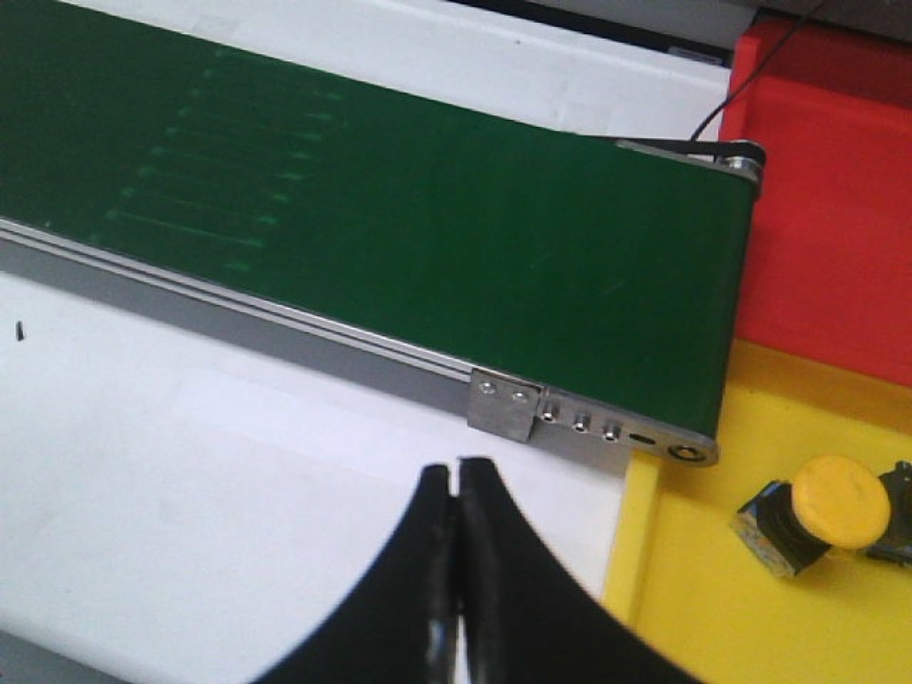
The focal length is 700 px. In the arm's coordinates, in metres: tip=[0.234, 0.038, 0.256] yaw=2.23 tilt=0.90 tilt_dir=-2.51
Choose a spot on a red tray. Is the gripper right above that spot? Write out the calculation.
Red tray: at (827, 215)
Where the gripper would land: (451, 669)
Error right in the picture ≈ 0.241 m
Error up in the picture ≈ 0.257 m
Picture right, in the arm's axes = (cos(yaw), sin(yaw)) = (cos(2.23), sin(2.23)) = (-0.612, 0.790)
Picture up, in the arm's axes = (-sin(yaw), cos(yaw)) = (-0.790, -0.612)
Move = error right × picture right + error up × picture up = 0.241 × (-0.612, 0.790) + 0.257 × (-0.790, -0.612) = (-0.351, 0.033) m
Target = tip + move = (0.234, 0.038) + (-0.351, 0.033) = (-0.117, 0.071) m
Distance to move = √((-0.351)² + 0.033²) = 0.353 m
Lined up (within 0.02 m)? 0.353 ≥ 0.02, so no
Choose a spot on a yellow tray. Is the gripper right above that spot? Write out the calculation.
Yellow tray: at (713, 627)
Where the gripper would land: (451, 669)
Error right in the picture ≈ 0.124 m
Error up in the picture ≈ 0.016 m
Picture right, in the arm's axes = (cos(yaw), sin(yaw)) = (cos(2.23), sin(2.23)) = (-0.612, 0.790)
Picture up, in the arm's axes = (-sin(yaw), cos(yaw)) = (-0.790, -0.612)
Move = error right × picture right + error up × picture up = 0.124 × (-0.612, 0.790) + 0.016 × (-0.790, -0.612) = (-0.089, 0.088) m
Target = tip + move = (0.234, 0.038) + (-0.089, 0.088) = (0.145, 0.126) m
Distance to move = √((-0.089)² + 0.088²) = 0.125 m
Lined up (within 0.02 m)? 0.125 ≥ 0.02, so no
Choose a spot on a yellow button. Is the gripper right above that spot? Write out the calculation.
Yellow button: at (837, 503)
Where the gripper would land: (451, 669)
Error right in the picture ≈ 0.156 m
Error up in the picture ≈ 0.053 m
Picture right, in the arm's axes = (cos(yaw), sin(yaw)) = (cos(2.23), sin(2.23)) = (-0.612, 0.790)
Picture up, in the arm's axes = (-sin(yaw), cos(yaw)) = (-0.790, -0.612)
Move = error right × picture right + error up × picture up = 0.156 × (-0.612, 0.790) + 0.053 × (-0.790, -0.612) = (-0.137, 0.091) m
Target = tip + move = (0.234, 0.038) + (-0.137, 0.091) = (0.097, 0.129) m
Distance to move = √((-0.137)² + 0.091²) = 0.164 m
Lined up (within 0.02 m)? 0.164 ≥ 0.02, so no
